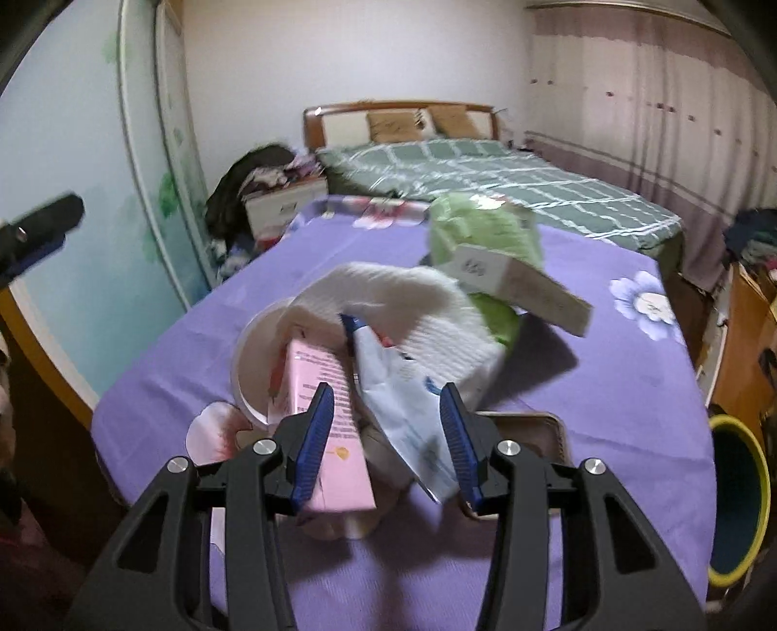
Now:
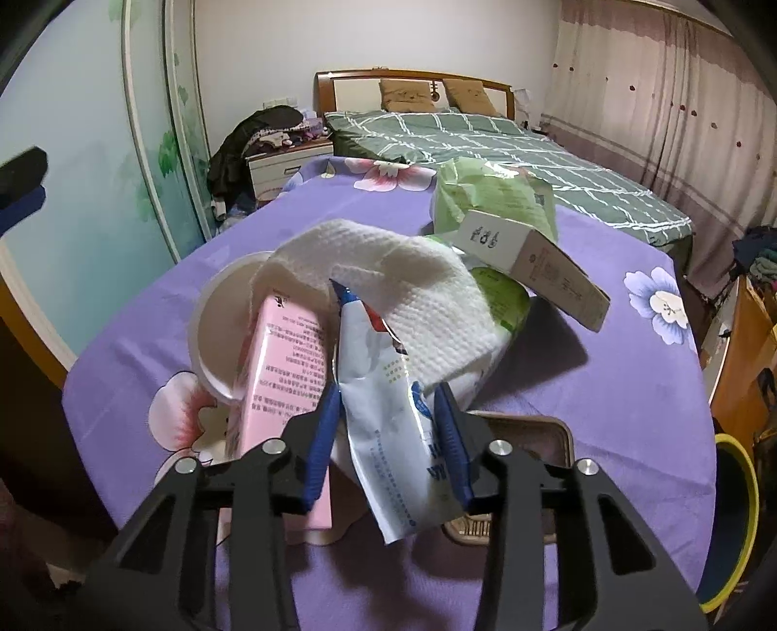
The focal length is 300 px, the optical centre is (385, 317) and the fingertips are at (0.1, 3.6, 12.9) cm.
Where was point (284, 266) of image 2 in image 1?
[305, 308]
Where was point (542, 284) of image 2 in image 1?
[526, 302]
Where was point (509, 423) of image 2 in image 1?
[511, 420]
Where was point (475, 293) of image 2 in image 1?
[472, 313]
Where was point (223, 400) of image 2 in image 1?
[259, 425]
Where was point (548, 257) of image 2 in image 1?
[529, 279]
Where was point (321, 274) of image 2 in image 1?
[337, 312]
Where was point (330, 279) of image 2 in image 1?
[343, 314]
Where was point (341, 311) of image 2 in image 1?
[353, 337]
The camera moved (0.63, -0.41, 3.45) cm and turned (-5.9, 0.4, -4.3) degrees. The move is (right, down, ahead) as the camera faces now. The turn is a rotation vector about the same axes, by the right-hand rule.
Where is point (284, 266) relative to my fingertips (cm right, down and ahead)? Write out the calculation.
Same point in image 1: (305, 308)
Lens distortion: too large to triangulate
Depth by eye ≈ 15.1 cm
Right of the camera ≈ -5.4 cm
Down from the camera ≈ -2.7 cm
From the fingertips = (right, down, depth) - fingertips = (-5.4, -2.7, 15.1) - (0.1, 3.6, 12.9) = (-5.5, -6.3, 2.2) cm
Would the fingertips close on that exact spot? no
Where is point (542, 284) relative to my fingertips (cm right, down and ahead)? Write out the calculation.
Same point in image 1: (526, 302)
Lens distortion: too large to triangulate
Depth by eye ≈ 15.8 cm
Right of the camera ≈ 9.2 cm
Down from the camera ≈ -1.9 cm
From the fingertips = (right, down, depth) - fingertips = (9.2, -1.9, 15.8) - (0.1, 3.6, 12.9) = (9.1, -5.5, 2.9) cm
Would the fingertips close on that exact spot? no
